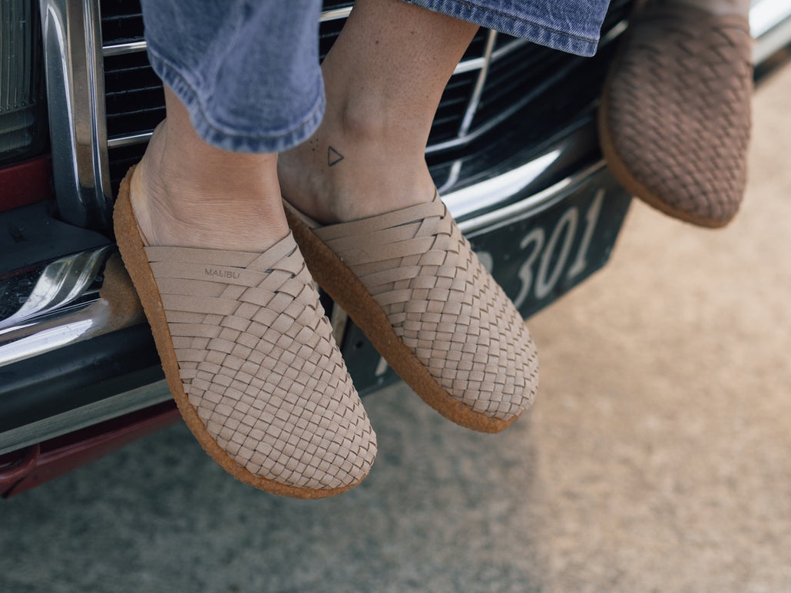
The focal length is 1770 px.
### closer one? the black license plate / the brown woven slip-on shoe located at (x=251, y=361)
The brown woven slip-on shoe.

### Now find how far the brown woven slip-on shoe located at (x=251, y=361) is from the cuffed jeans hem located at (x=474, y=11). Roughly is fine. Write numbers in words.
Twenty-four centimetres.

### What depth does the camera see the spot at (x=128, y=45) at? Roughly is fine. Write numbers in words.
One hundred four centimetres.

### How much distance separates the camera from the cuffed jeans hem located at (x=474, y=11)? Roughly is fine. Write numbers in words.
One hundred three centimetres.

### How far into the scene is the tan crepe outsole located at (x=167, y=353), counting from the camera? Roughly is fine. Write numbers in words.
One hundred one centimetres.

